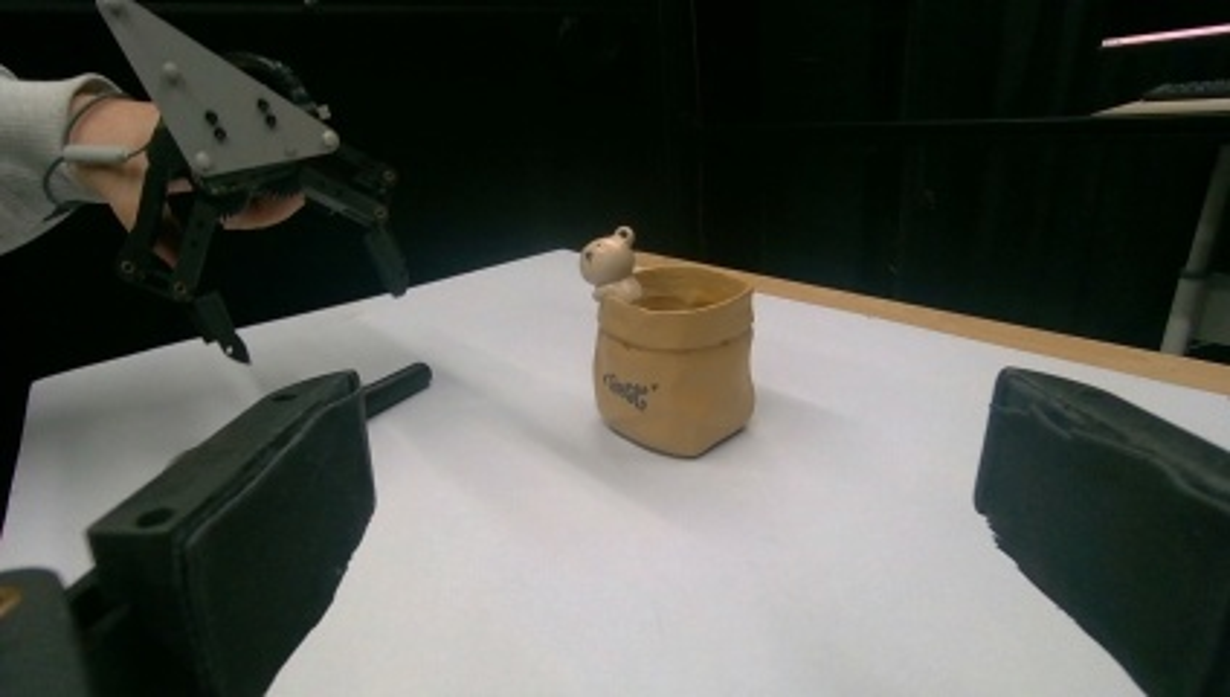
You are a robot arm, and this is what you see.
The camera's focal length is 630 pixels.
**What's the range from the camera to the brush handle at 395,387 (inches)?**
Close to 15 inches.

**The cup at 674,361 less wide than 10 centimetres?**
yes

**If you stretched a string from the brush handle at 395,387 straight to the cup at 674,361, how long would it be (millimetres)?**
Somewhere around 194 millimetres.

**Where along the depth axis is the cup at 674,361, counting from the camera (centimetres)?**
Estimated at 29 centimetres.

